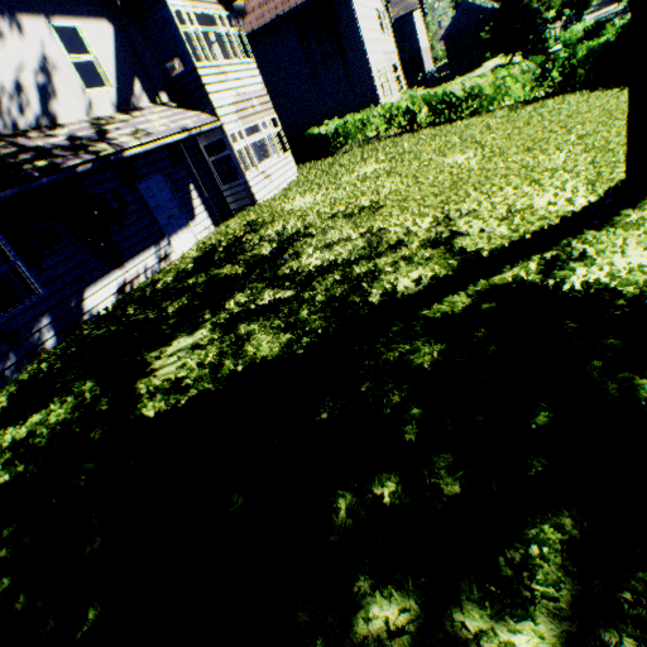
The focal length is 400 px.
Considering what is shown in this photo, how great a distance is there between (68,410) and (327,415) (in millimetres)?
4097

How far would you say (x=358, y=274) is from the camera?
6565 mm

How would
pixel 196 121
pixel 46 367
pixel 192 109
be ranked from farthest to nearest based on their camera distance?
pixel 192 109 → pixel 196 121 → pixel 46 367

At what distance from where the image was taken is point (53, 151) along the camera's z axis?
26.5ft

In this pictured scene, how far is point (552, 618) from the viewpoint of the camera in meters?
2.22

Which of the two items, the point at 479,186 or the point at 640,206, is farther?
the point at 479,186

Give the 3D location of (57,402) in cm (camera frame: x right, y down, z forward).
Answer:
(-391, 115, 589)

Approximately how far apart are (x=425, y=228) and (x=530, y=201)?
194cm

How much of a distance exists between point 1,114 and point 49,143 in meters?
0.99

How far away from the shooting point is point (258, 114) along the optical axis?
1495 centimetres

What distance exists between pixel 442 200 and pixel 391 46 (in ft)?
83.8

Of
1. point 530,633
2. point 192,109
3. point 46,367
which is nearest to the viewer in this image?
point 530,633

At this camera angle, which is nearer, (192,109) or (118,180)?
(118,180)

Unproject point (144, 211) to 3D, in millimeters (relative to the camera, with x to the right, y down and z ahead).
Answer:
(-4871, -3053, 10924)

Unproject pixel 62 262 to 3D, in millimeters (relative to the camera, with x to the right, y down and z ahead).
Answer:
(-5670, -1338, 8700)

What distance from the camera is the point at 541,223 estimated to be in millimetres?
6621

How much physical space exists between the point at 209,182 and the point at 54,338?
24.6ft

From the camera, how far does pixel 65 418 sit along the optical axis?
5.42 m

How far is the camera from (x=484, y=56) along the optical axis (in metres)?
41.8

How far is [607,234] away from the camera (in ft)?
19.1

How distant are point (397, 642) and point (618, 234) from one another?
19.5ft

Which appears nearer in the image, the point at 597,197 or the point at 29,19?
the point at 597,197

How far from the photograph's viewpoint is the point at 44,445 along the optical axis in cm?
494
